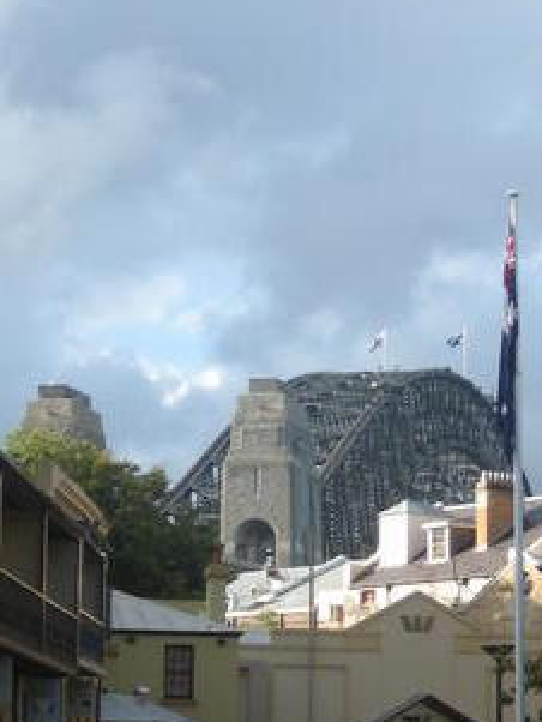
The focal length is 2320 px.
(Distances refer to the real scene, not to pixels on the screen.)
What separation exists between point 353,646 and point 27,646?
40.3 metres

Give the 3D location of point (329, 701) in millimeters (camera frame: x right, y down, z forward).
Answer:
(1974, 11444, 77628)

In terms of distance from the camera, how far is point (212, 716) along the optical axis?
73.4 meters

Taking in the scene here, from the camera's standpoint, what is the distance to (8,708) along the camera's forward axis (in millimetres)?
43270

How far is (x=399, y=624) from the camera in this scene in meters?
78.3

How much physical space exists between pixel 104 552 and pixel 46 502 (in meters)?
13.9

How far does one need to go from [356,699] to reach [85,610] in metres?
27.2

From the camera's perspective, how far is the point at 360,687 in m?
77.9

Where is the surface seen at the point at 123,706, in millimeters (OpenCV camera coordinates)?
(-3792, 8879, 59388)

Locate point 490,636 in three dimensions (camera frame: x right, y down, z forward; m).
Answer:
(7.45, 9.36, 78.41)

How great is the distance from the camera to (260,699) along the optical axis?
77068 mm

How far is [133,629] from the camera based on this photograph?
7212 cm

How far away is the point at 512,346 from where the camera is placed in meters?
39.2

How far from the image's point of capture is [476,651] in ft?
257

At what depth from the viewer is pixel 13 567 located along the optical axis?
1740 inches
